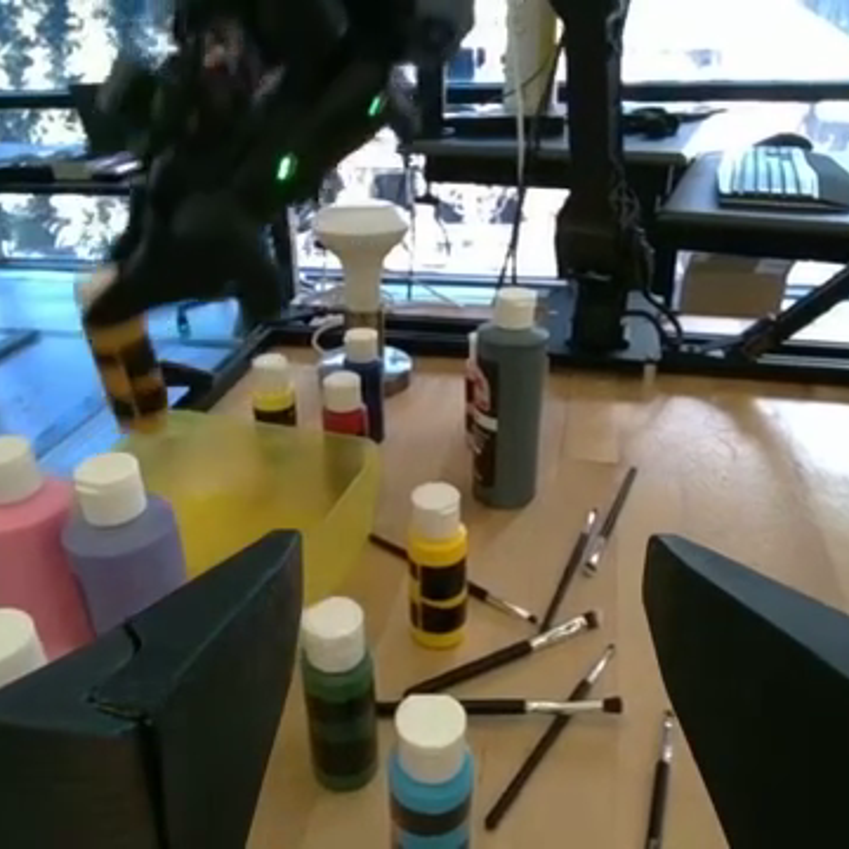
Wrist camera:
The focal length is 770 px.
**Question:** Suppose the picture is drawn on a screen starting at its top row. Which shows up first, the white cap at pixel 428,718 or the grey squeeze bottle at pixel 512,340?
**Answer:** the grey squeeze bottle

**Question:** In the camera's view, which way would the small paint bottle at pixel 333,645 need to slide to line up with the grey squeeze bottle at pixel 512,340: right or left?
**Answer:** right

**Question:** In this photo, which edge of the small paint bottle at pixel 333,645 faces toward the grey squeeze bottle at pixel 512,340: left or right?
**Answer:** right

